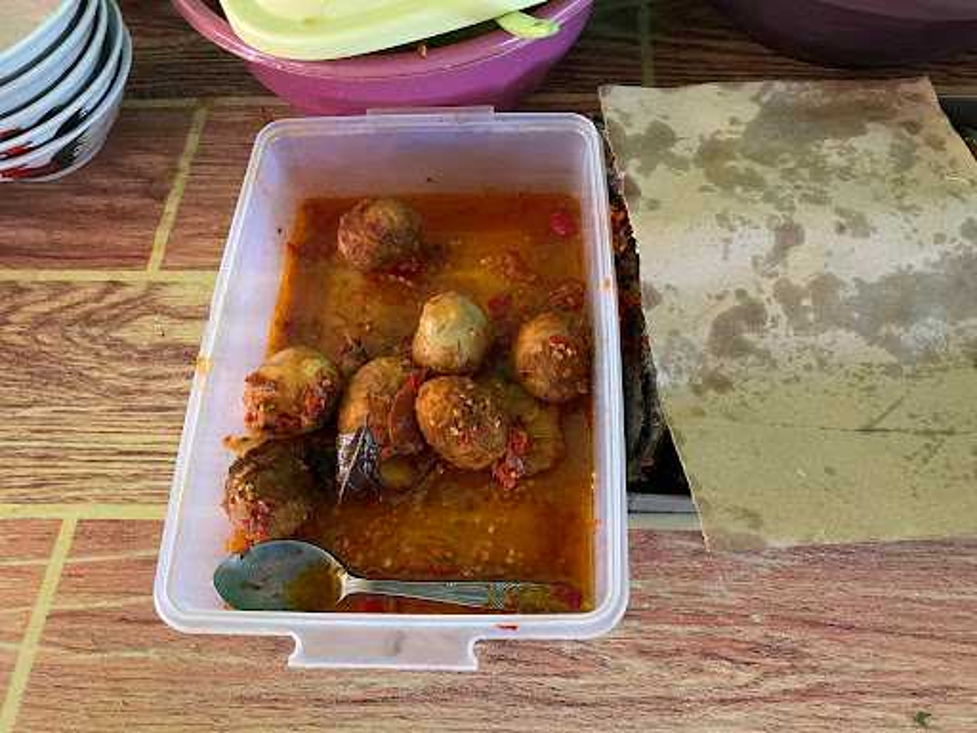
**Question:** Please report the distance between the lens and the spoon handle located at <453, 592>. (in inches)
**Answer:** 24.1

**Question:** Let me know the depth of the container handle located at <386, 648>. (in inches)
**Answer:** 23.6

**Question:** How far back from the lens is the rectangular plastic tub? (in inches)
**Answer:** 27.5

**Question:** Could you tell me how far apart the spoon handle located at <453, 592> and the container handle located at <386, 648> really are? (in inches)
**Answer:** 1.5

